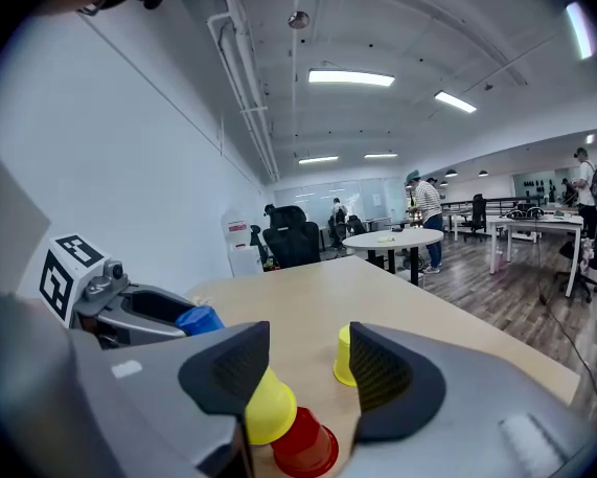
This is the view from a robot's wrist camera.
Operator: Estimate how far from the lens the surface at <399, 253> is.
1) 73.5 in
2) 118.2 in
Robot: 2)
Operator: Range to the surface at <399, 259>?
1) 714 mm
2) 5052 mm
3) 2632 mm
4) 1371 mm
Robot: 3)
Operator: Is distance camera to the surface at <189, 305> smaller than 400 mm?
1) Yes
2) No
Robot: 1)
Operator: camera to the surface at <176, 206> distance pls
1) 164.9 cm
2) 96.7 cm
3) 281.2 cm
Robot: 2)
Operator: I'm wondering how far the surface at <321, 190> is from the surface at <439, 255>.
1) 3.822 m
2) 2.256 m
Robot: 1)
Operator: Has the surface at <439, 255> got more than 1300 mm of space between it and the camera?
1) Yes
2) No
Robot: 1)
